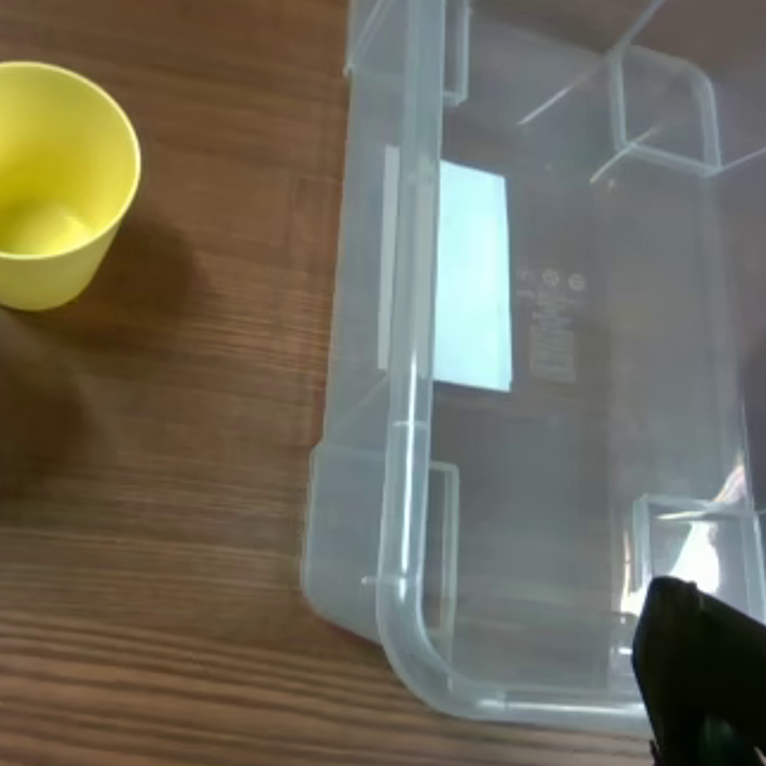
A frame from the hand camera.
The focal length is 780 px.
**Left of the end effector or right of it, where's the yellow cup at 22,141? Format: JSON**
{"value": "left"}

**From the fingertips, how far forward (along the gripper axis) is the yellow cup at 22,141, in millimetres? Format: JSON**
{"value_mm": 242}

